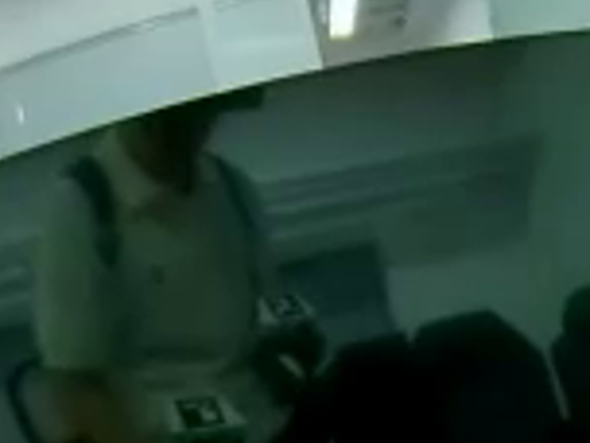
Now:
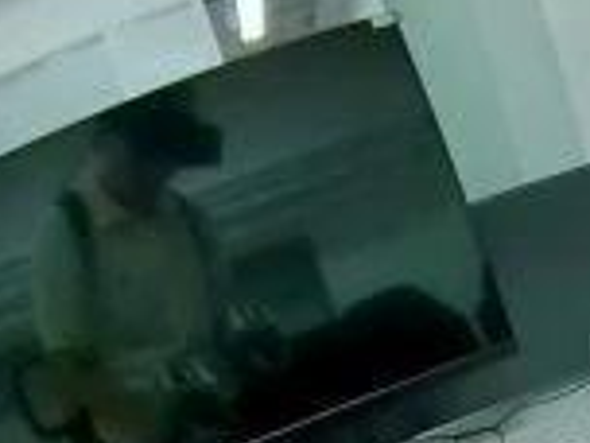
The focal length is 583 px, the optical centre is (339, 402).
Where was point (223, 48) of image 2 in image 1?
[319, 42]
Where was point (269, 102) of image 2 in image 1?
[487, 106]
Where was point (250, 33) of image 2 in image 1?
[340, 29]
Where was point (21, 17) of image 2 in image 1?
out of view
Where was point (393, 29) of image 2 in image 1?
out of view
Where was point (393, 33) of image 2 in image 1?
out of view
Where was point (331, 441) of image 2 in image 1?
out of view
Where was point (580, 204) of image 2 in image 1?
out of view
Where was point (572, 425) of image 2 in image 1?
out of view
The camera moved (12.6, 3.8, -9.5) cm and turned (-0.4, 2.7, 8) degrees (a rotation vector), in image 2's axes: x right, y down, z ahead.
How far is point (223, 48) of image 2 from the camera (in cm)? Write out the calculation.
Match in image 1: (319, 42)
Lens distortion: too large to triangulate
Depth by eye ≈ 268.2 cm
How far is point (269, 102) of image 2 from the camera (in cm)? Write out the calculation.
Match in image 1: (487, 106)
Lens distortion: too large to triangulate
Depth by eye ≈ 50.8 cm
